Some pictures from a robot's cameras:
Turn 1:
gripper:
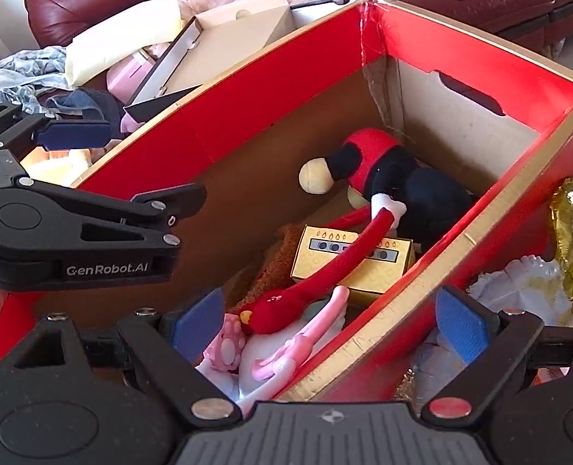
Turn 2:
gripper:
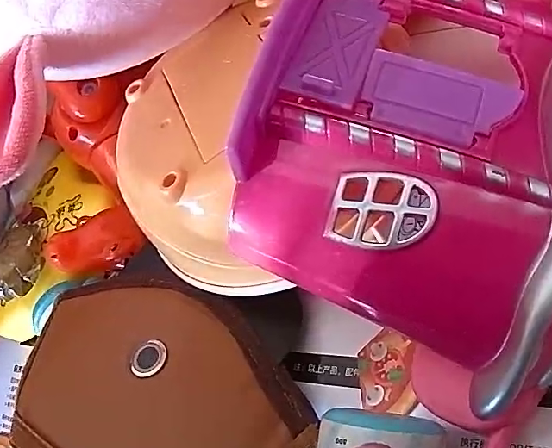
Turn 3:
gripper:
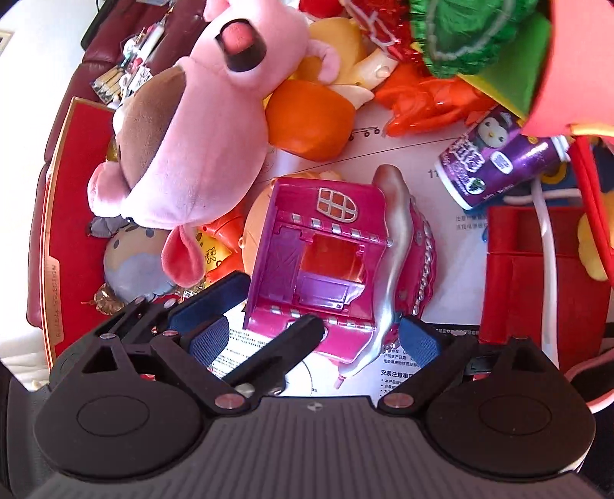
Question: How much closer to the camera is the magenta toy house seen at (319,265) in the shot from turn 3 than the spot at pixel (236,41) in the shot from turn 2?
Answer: 0.050m

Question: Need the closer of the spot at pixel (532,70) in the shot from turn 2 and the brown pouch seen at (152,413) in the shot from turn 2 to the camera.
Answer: The spot at pixel (532,70) in the shot from turn 2

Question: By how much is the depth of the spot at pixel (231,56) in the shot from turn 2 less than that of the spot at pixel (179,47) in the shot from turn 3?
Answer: 0.732m

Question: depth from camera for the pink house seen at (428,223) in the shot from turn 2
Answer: 0.127m

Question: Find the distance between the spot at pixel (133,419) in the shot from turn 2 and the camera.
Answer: 0.190m

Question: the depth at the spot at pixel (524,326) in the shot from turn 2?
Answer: 0.124m

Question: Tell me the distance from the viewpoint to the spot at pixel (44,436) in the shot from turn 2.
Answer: 0.196m

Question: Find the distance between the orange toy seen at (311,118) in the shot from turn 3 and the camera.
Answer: 0.193m

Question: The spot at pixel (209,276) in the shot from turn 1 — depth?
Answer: 0.457m

